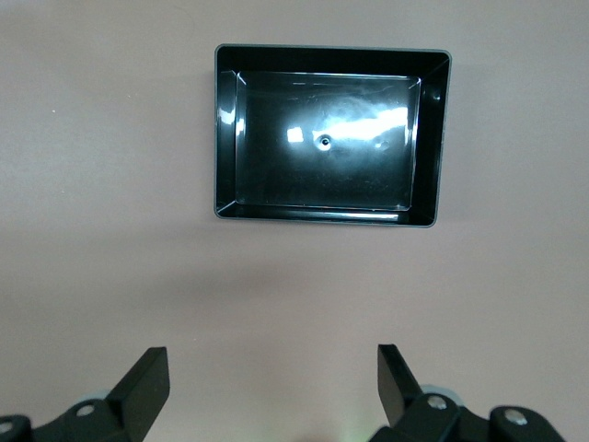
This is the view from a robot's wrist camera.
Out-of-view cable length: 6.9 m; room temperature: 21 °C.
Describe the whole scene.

A glossy black, open rectangular tray rests on a plain, light greyish-beige surface, with bright reflections on its base. Two black gripper fingers with visible round fasteners reach in from the bottom left and bottom right. The rest of the surface is mostly bare.

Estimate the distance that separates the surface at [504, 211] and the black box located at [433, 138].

19 centimetres

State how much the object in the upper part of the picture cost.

Can't tell from the photo.

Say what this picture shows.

A shiny black rectangular tray sits on a pale surface, with two dark gripper fingers at the bottom edge.

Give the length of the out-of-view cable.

The out-of-view cable is 6.9 m long.

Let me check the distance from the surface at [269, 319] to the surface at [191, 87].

42 centimetres

